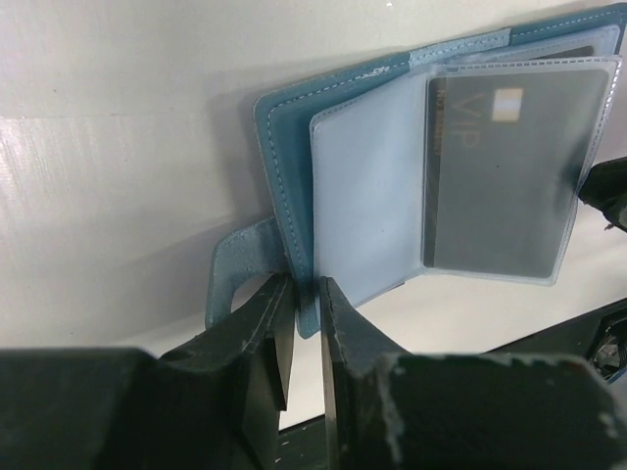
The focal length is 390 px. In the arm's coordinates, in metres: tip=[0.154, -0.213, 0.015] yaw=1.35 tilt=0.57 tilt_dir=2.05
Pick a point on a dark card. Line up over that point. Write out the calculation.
Dark card: at (510, 136)
Spot straight below the gripper: (306, 280)
Gap right in the image ≈ 0.068 m
Gap up in the image ≈ 0.053 m
Image right, in the arm's axes = (cos(yaw), sin(yaw)) = (cos(1.35), sin(1.35)) = (0.219, 0.976)
Image up, in the arm's axes = (-sin(yaw), cos(yaw)) = (-0.976, 0.219)
Move = gap right × image right + gap up × image up = 0.068 × (0.219, 0.976) + 0.053 × (-0.976, 0.219) = (-0.037, 0.078) m
Target = tip + move = (0.154, -0.213) + (-0.037, 0.078) = (0.117, -0.135) m
Length of the move = √((-0.037)² + 0.078²) = 0.086 m
Lined up to begin with (within 0.02 m)? 0.086 ≥ 0.02, so no
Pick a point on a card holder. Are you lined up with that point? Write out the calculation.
Card holder: at (384, 232)
Spot straight below the gripper: (306, 280)
Gap right in the image ≈ 0.030 m
Gap up in the image ≈ 0.016 m
Image right, in the arm's axes = (cos(yaw), sin(yaw)) = (cos(1.35), sin(1.35)) = (0.219, 0.976)
Image up, in the arm's axes = (-sin(yaw), cos(yaw)) = (-0.976, 0.219)
Move = gap right × image right + gap up × image up = 0.030 × (0.219, 0.976) + 0.016 × (-0.976, 0.219) = (-0.009, 0.033) m
Target = tip + move = (0.154, -0.213) + (-0.009, 0.033) = (0.145, -0.180) m
Length of the move = √((-0.009)² + 0.033²) = 0.034 m
Lined up (within 0.02 m)? 0.034 ≥ 0.02, so no
